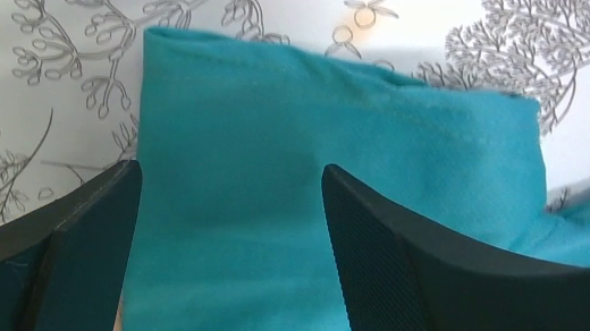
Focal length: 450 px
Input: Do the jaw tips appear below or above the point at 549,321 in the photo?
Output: above
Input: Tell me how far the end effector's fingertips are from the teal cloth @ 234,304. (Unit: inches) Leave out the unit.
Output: 2.2
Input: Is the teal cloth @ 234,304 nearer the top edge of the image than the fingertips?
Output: no
